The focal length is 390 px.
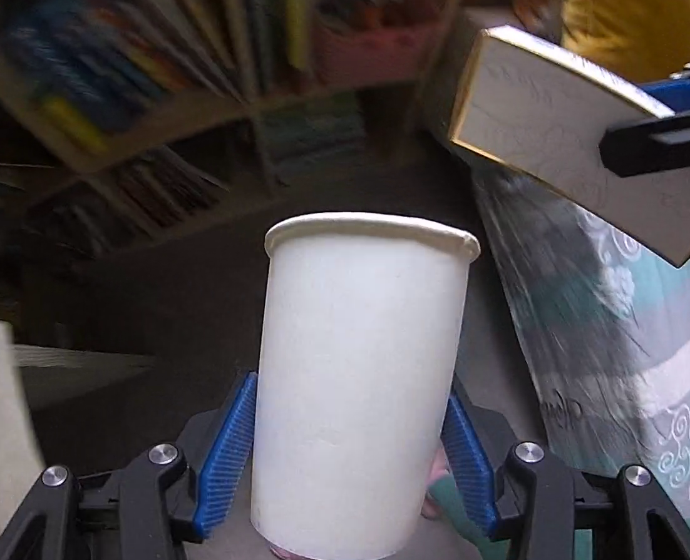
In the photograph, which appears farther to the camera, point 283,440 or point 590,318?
point 590,318

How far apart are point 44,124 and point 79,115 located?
0.204 ft

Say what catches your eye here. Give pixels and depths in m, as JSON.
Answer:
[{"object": "box", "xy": [583, 142], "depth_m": 0.113}, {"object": "bookshelf", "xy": [195, 55], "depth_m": 0.414}, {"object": "white paper cup", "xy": [358, 393], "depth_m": 0.081}]

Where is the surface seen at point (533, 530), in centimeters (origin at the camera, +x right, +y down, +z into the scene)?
(3.3, 4.4, 5.1)

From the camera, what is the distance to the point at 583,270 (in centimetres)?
52.1

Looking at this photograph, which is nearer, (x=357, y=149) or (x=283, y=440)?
(x=283, y=440)

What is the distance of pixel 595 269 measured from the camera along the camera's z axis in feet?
1.629

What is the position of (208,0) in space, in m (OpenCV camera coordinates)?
(-0.155, -0.321, 0.337)

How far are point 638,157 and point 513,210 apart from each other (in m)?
0.603

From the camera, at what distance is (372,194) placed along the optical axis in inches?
36.78

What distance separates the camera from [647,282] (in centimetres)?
46.2

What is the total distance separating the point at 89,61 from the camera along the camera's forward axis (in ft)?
1.189

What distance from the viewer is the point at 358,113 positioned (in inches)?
28.05

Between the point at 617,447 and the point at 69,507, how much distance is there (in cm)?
72.8

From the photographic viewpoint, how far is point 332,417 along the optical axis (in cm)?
8.1

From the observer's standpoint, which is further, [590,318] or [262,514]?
[590,318]

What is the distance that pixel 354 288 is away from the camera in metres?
0.083

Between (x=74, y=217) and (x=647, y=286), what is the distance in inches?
40.40
